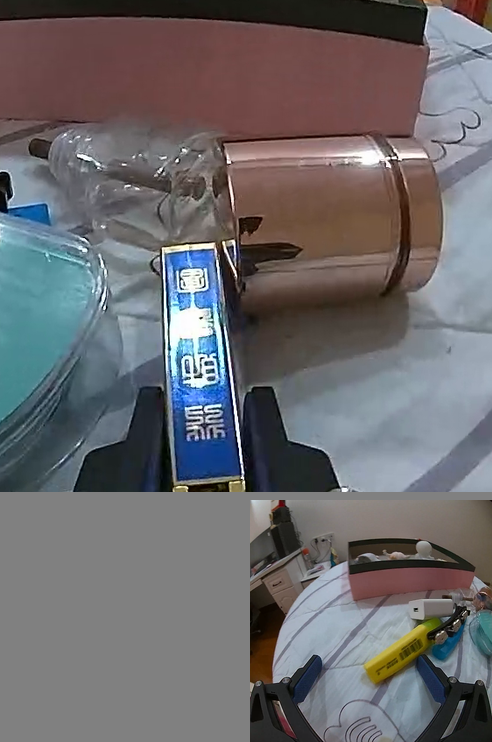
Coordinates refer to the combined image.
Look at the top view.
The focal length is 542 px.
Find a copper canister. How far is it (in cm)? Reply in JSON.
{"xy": [332, 214], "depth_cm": 11.8}
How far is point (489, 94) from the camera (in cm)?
22.5
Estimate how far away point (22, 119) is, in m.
0.217
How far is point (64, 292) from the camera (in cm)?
11.0
